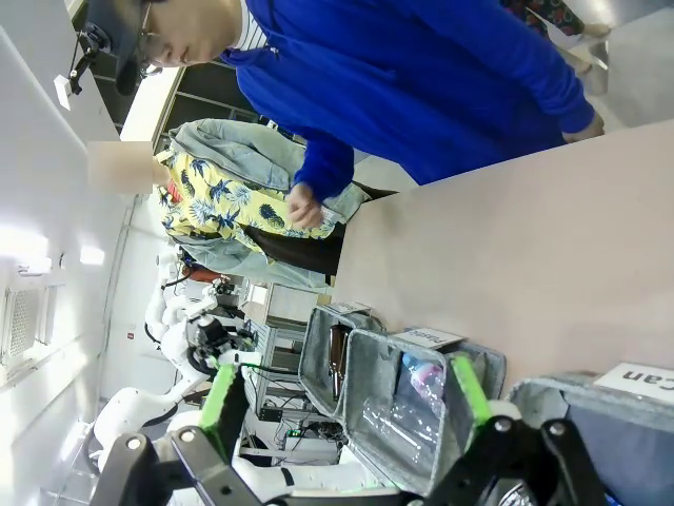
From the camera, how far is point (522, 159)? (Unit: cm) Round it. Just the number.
54
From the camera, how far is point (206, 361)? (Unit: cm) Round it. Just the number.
93
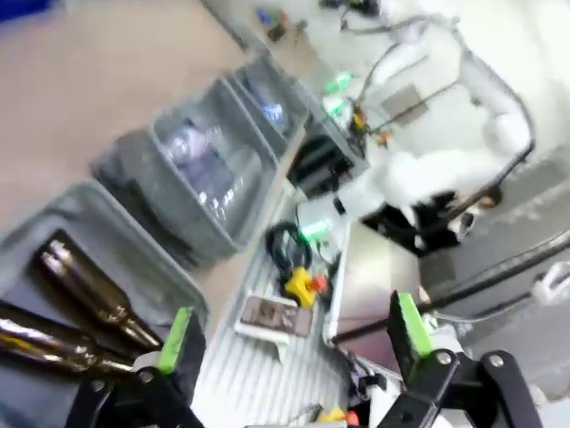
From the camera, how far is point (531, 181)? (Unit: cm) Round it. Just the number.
301
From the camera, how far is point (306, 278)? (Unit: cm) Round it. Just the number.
87
